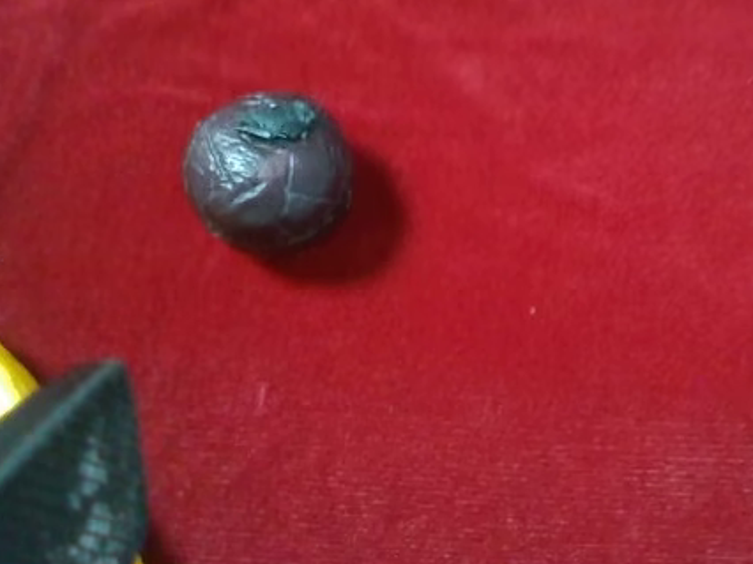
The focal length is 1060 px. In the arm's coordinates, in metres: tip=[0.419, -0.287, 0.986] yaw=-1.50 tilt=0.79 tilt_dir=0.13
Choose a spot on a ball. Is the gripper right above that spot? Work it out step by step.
Ball: pixel (266, 174)
Going straight down, the gripper lands at: (575, 550)
Error right in the image ≈ -0.100 m
Error up in the image ≈ 0.117 m
Image right, in the arm's axes = (cos(yaw), sin(yaw)) = (cos(-1.50), sin(-1.50)) = (0.071, -0.997)
Image up, in the arm's axes = (-sin(yaw), cos(yaw)) = (0.997, 0.071)
Move = error right × image right + error up × image up = -0.100 × (0.071, -0.997) + 0.117 × (0.997, 0.071) = (0.110, 0.108) m
Target = tip + move = (0.419, -0.287) + (0.110, 0.108) = (0.529, -0.179) m
Distance to move = √(0.110² + 0.108²) = 0.154 m
Lined up (within 0.02 m)? 0.154 ≥ 0.02, so no
